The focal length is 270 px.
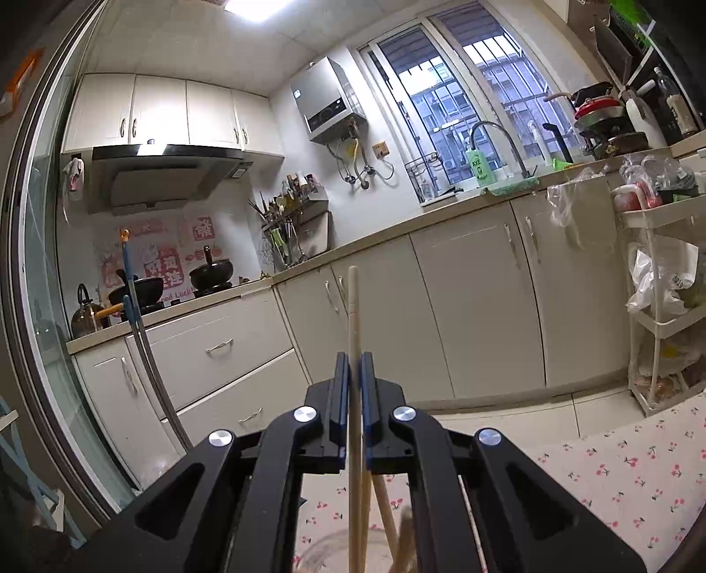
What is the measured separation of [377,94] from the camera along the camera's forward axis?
1.378 metres

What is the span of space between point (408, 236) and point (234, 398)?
0.961 meters

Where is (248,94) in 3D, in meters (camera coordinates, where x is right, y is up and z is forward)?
(-0.835, 1.572, 1.562)

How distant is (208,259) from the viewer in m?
1.189

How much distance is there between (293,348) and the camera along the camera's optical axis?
136.2cm

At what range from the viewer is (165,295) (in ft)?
4.309

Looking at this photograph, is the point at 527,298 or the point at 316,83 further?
the point at 316,83

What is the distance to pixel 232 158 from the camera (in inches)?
51.49

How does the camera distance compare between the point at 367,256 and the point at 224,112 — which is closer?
the point at 367,256

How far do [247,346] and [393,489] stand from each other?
1033 millimetres

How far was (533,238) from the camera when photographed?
0.695 meters

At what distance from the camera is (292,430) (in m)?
0.073

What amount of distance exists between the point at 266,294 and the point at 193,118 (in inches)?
48.06

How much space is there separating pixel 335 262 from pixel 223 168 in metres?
0.966

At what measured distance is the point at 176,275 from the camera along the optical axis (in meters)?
1.398

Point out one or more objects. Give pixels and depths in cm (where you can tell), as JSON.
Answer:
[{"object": "single chopstick", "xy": [353, 318]}, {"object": "white rack", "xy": [656, 315]}, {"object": "barred window", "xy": [467, 97]}, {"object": "tap", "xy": [519, 159], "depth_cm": 96.8}, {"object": "range hood", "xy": [163, 176], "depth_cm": 110.3}, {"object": "water heater", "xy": [328, 105]}]

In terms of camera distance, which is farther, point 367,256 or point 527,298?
point 367,256

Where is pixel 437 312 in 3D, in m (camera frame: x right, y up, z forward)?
(0.294, -0.061, 0.950)
